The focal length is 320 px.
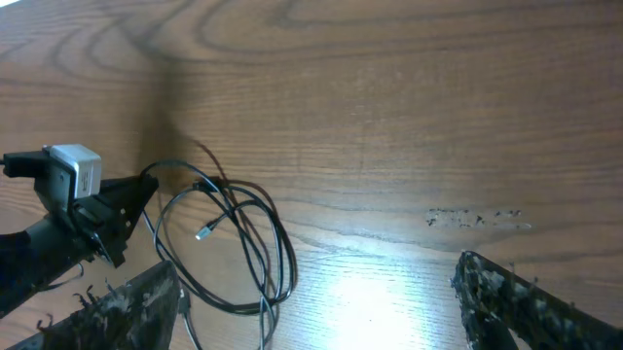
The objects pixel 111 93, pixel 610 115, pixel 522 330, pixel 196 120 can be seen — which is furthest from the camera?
pixel 111 93

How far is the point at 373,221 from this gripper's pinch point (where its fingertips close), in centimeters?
22.6

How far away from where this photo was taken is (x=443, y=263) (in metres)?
0.290

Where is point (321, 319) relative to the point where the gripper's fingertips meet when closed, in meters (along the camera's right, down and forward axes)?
(0.015, 0.126, 0.253)

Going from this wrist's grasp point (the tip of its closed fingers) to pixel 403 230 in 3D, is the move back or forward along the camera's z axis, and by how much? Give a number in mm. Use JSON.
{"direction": "forward", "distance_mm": 206}

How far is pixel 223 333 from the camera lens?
16.07 inches

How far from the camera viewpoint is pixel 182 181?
40.6 centimetres

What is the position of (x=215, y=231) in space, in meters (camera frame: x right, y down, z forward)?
(-0.116, 0.073, 0.394)

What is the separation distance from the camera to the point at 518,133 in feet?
0.837

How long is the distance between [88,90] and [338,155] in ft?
1.292

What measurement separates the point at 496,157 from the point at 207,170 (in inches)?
12.12

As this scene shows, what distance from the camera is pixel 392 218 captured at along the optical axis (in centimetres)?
30.4

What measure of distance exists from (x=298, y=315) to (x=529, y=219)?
251mm

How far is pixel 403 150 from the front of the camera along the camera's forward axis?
293 millimetres

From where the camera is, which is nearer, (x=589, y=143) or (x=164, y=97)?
(x=589, y=143)

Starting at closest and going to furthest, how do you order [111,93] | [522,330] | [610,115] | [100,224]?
[522,330], [610,115], [100,224], [111,93]

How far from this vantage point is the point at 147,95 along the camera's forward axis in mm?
413

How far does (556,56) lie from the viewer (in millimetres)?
240

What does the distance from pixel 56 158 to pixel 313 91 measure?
246 millimetres

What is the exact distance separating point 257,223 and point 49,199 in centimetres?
20.4

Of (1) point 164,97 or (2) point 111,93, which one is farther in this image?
(2) point 111,93

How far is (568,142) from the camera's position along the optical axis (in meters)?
0.243

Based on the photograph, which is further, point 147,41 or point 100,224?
point 147,41

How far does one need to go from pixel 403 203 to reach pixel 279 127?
0.150 meters

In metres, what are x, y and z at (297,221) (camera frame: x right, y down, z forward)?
(-0.012, 0.052, 0.345)

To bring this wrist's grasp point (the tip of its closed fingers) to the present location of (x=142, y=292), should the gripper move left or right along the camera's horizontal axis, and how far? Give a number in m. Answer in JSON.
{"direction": "left", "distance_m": 0.038}

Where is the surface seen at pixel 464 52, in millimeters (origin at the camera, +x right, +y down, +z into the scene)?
(131, -101, 264)
